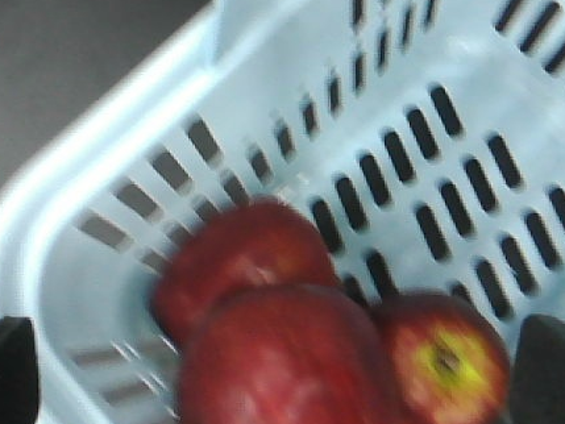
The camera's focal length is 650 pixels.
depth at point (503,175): 13.9 inches
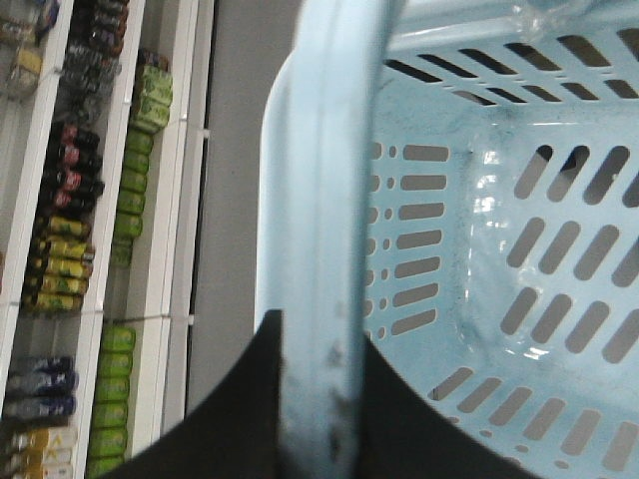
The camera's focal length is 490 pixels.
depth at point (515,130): 11.3 inches
